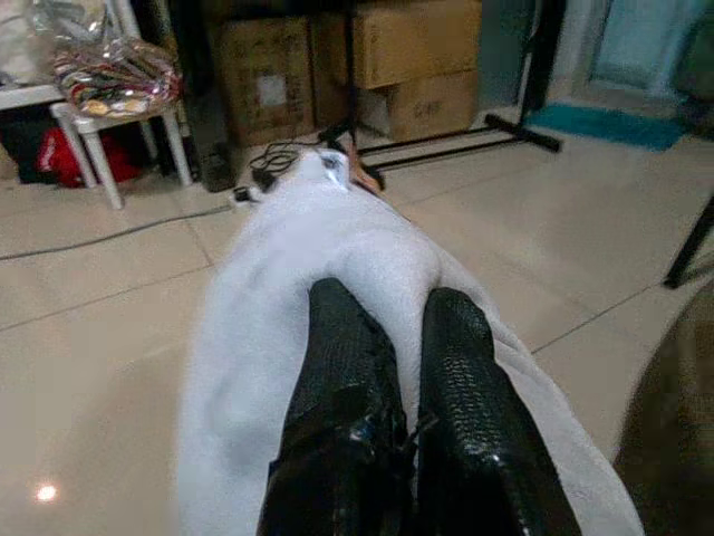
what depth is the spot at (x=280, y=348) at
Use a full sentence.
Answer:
The spot at (x=280, y=348) appears at a camera distance of 4.0 in.
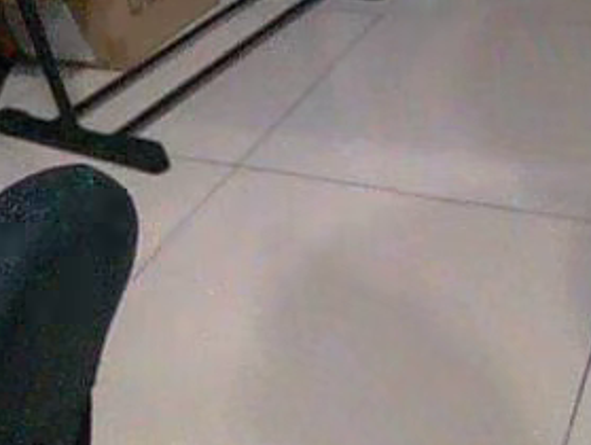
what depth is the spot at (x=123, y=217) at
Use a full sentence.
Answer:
The spot at (x=123, y=217) appears at a camera distance of 3.9 in.
